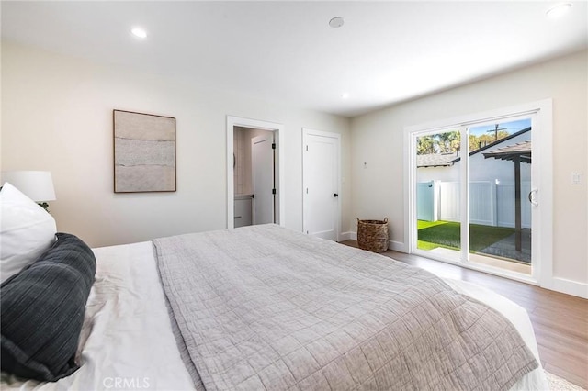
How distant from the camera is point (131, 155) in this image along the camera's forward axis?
9.12ft

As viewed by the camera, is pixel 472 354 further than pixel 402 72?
No

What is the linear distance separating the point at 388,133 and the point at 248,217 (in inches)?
122

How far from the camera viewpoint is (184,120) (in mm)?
3121

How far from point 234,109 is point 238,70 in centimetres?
75

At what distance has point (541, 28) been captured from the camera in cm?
208

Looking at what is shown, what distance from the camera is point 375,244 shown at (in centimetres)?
412

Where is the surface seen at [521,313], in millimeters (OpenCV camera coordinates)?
(1048, 544, 1108)

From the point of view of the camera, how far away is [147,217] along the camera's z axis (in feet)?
9.56

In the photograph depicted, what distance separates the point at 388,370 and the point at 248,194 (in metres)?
4.77

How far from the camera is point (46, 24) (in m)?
1.99

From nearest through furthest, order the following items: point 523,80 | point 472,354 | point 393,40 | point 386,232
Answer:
point 472,354 < point 393,40 < point 523,80 < point 386,232

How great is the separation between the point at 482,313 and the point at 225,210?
120 inches

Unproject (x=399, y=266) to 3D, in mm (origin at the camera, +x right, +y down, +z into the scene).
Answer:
(542, 367, 1239)

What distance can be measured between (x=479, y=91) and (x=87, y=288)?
4316 mm

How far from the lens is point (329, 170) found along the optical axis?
4746mm

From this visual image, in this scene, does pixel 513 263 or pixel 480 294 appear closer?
pixel 480 294

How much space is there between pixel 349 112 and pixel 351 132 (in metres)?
0.53

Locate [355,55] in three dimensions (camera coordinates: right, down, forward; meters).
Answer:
(0.64, -1.46, 2.50)

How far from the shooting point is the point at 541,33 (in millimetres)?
2146

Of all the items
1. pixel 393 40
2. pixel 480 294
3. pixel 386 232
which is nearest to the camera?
pixel 480 294

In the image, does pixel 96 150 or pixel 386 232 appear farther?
pixel 386 232

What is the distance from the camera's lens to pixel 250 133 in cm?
514
